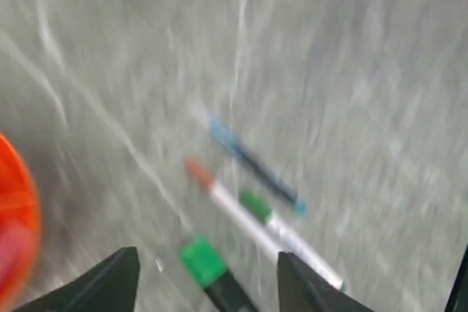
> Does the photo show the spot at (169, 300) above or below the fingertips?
below
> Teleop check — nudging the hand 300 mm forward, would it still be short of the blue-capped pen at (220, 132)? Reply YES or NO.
NO
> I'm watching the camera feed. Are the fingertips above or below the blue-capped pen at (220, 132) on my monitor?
below
